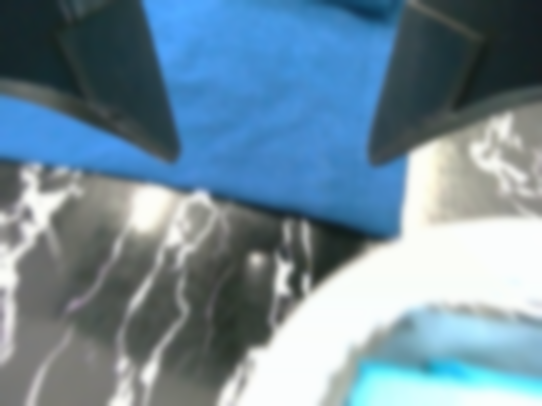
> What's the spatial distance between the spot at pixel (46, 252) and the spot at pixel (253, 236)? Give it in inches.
4.8 inches.
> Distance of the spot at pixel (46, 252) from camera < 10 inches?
Yes.
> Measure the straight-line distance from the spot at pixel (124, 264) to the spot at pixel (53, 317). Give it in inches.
1.8 inches.
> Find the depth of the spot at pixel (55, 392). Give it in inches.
6.3 inches.
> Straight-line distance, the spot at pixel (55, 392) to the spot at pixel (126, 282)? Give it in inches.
2.3 inches.
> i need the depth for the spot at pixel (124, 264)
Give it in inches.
7.2 inches.
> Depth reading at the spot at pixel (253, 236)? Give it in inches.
7.1 inches.
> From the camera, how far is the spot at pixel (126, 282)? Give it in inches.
7.0 inches.
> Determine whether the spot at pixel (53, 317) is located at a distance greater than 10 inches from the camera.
No.
